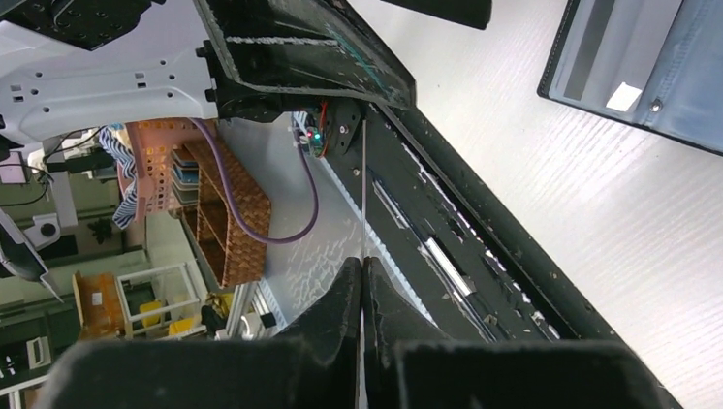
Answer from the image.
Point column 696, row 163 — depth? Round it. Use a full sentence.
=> Looking through the camera, point column 696, row 163 is about 25 centimetres away.
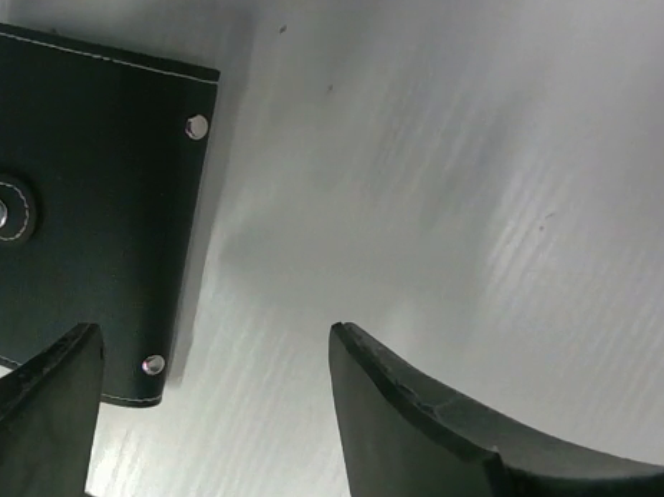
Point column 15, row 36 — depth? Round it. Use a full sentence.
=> Looking through the camera, point column 15, row 36 is about 16 centimetres away.
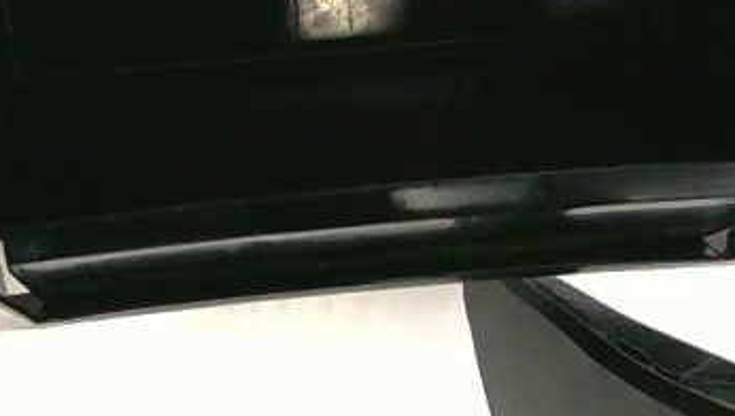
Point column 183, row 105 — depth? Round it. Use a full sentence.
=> Looking through the camera, point column 183, row 105 is about 12 centimetres away.
